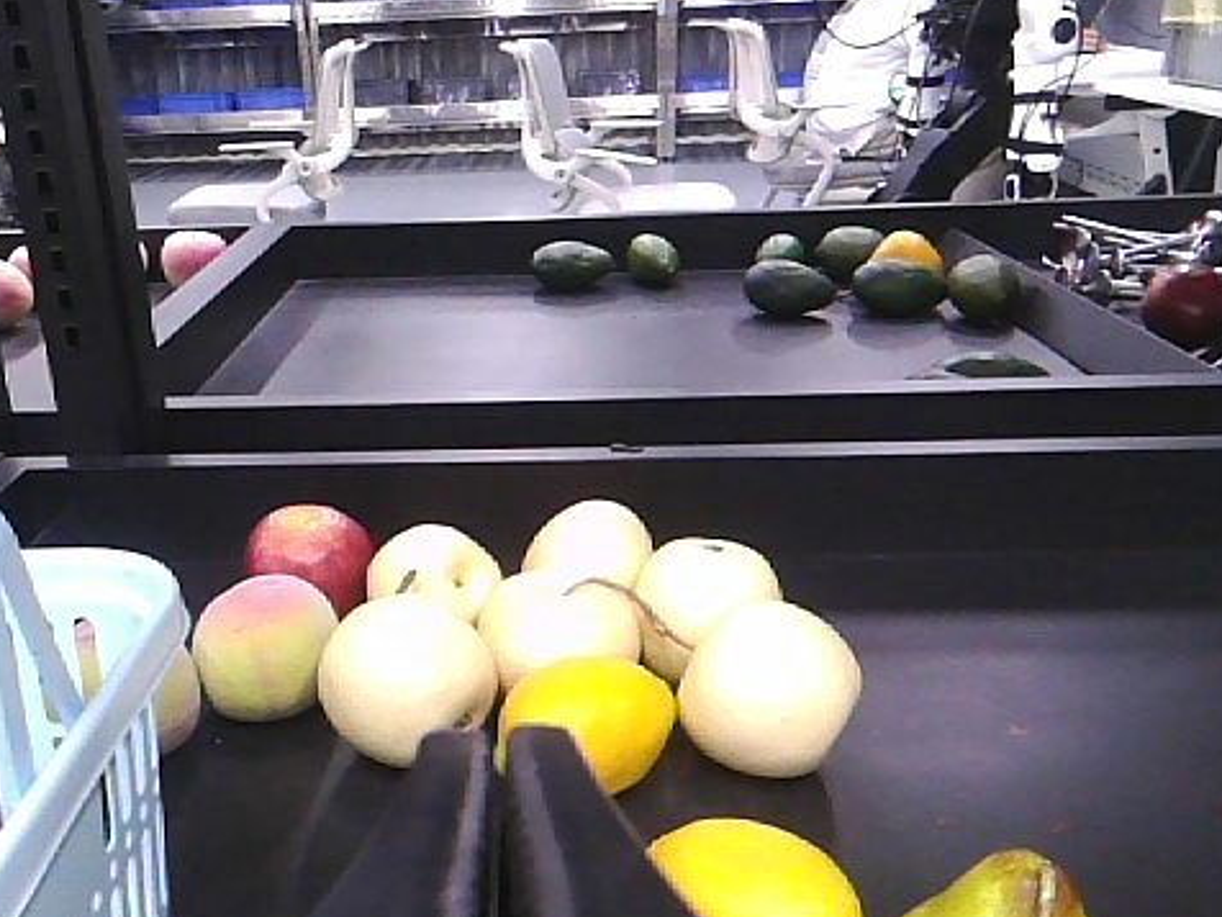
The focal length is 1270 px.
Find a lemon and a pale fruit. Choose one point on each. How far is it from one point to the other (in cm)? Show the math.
Lemon: at (614, 705), depth ≈ 56.8 cm
Pale fruit: at (776, 679), depth ≈ 56.6 cm
Offset across the image ≈ 7.3 cm
Depth offset = 56.8 - 56.6 = 0.2 cm
Straight-line distance = √(offset across the image² + depth offset²) = √(7.3² + 0.2²) = 7.3 cm
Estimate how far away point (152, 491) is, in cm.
83.6
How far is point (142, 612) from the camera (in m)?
0.479
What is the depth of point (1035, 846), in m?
0.539
